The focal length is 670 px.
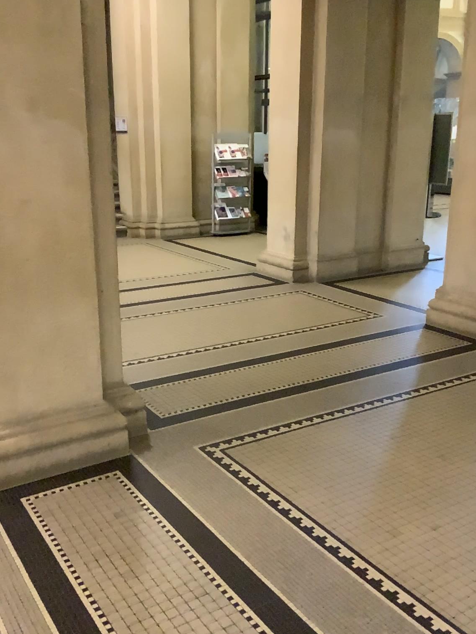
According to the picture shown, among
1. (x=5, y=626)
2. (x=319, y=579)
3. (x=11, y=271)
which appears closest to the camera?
(x=5, y=626)

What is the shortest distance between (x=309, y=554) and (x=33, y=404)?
1.50 m

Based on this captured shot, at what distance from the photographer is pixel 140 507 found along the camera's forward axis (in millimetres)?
2943

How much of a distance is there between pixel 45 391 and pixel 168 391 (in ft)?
3.73

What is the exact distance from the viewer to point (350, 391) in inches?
169

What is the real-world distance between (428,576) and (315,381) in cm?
203

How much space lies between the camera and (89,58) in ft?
10.3

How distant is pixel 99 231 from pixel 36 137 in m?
0.58

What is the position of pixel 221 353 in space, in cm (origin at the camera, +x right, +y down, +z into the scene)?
(-12, 27, 492)

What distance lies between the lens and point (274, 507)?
295cm

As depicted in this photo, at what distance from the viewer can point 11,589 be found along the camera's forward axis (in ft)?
7.87

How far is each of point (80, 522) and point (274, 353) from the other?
7.86ft

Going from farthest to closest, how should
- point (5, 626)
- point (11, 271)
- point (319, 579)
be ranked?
point (11, 271) > point (319, 579) > point (5, 626)

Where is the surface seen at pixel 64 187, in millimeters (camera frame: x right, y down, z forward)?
(-805, -603, 3095)

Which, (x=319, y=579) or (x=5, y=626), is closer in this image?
(x=5, y=626)

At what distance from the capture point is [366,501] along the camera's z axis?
9.84ft

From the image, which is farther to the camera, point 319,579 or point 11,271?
point 11,271

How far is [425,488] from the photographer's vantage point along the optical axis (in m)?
3.11

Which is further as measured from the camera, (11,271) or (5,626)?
(11,271)

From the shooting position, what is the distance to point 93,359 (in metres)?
3.38

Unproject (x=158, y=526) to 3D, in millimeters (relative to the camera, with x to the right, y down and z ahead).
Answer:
(-331, 876, 2796)

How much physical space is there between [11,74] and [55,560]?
1998mm

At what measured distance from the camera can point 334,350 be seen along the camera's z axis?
5.01 m
